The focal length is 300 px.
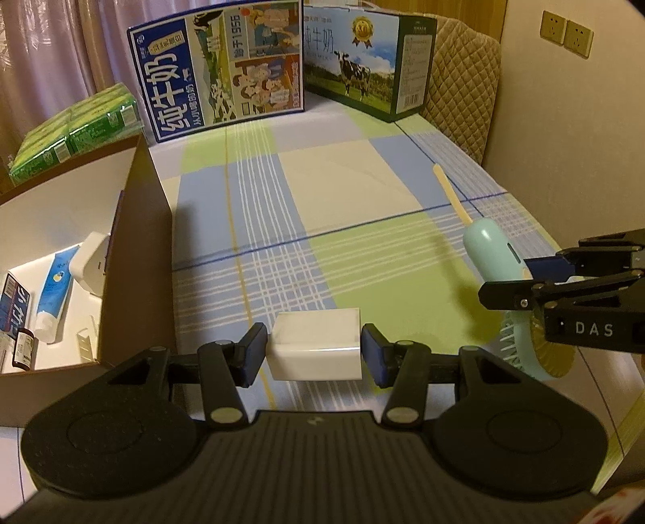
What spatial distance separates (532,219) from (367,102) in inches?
13.79

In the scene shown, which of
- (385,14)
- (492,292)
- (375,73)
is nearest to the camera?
(492,292)

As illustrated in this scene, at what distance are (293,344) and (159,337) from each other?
0.389ft

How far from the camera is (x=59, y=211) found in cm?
26.5

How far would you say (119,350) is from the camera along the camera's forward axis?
0.419ft

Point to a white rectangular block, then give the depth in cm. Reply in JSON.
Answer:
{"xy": [315, 348], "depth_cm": 14.4}

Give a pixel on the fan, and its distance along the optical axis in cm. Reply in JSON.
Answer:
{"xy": [490, 250], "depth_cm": 17.4}

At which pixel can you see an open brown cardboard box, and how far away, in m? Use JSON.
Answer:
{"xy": [133, 258], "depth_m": 0.184}

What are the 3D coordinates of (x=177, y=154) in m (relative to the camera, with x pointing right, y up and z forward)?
(-0.227, 0.164, 0.436)

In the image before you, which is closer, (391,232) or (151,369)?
(151,369)

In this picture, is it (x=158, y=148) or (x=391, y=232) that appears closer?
(x=391, y=232)

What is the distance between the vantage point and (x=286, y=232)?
0.323 m

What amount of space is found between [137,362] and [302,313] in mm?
97

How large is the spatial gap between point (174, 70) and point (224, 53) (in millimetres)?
86

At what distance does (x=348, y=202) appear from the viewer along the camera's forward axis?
1.161 feet

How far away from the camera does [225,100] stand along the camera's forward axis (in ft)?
1.486

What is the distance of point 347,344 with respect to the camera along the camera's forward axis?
14.3 centimetres

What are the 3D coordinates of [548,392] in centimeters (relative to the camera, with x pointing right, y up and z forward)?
(6.1, -3.6, 5.4)

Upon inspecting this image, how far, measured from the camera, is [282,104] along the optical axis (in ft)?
1.622

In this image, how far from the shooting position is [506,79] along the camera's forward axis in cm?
67.4

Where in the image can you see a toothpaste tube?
[55, 292]
